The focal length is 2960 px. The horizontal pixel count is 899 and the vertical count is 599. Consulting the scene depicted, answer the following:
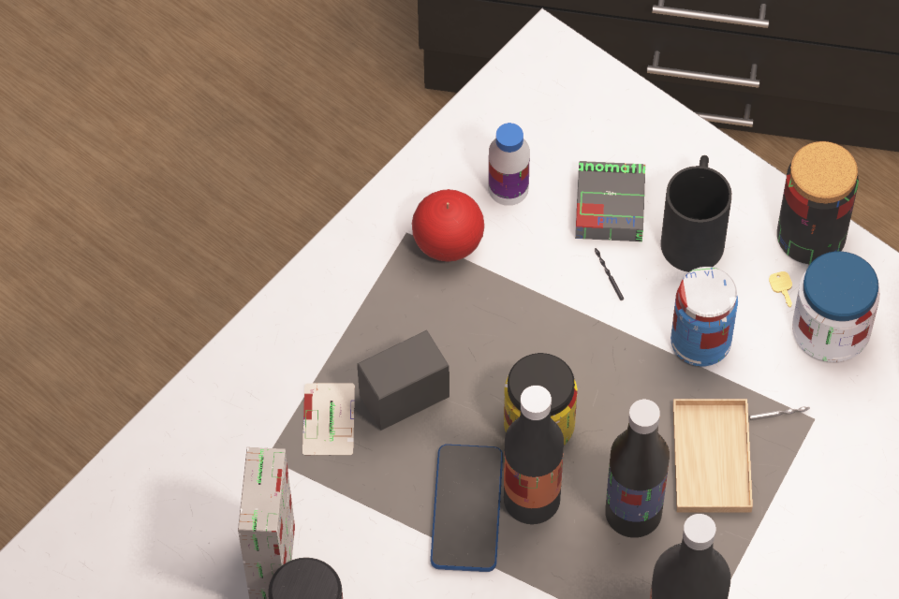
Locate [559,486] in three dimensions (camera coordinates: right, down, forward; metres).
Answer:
(0.114, 0.194, 3.069)

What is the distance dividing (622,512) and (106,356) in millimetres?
1401

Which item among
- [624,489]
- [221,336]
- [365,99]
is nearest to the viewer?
[624,489]

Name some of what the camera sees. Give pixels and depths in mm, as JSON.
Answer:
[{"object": "card", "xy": [328, 419], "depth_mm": 3170}, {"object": "box", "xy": [611, 201], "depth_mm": 3270}]

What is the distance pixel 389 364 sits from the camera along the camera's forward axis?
10.231ft

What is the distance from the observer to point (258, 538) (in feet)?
9.581

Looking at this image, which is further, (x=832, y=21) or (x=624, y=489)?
(x=832, y=21)

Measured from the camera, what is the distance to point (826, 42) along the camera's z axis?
13.541ft

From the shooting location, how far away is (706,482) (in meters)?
3.128

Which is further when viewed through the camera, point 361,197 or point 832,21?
point 832,21

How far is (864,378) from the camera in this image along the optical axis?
3.191 meters

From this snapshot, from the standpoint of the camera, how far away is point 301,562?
297.1cm

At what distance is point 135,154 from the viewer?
4442mm

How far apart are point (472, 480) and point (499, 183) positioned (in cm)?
34.9

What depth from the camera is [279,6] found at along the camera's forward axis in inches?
179.95

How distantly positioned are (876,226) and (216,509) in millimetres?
1562

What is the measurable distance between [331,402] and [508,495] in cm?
23.3

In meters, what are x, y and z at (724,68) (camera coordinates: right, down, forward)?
(0.393, -0.330, 4.237)
